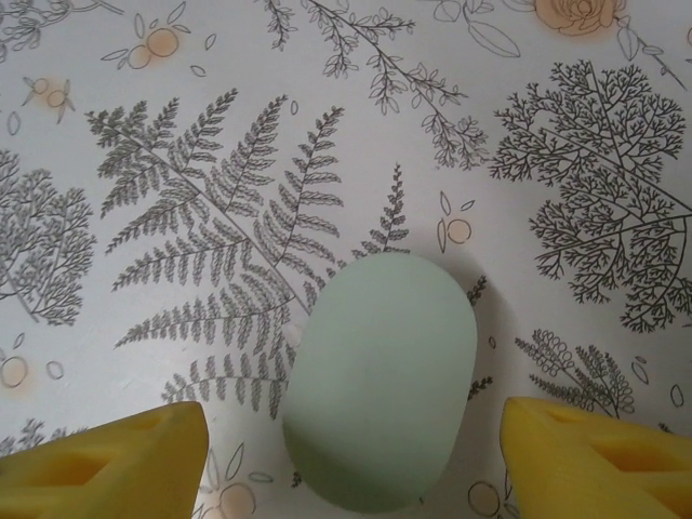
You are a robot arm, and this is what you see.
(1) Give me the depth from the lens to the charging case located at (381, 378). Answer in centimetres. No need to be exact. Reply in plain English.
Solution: Approximately 10 centimeters.
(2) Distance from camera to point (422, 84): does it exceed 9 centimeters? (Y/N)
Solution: Y
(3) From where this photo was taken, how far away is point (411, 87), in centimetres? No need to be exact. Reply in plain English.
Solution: Depth: 14 centimeters.
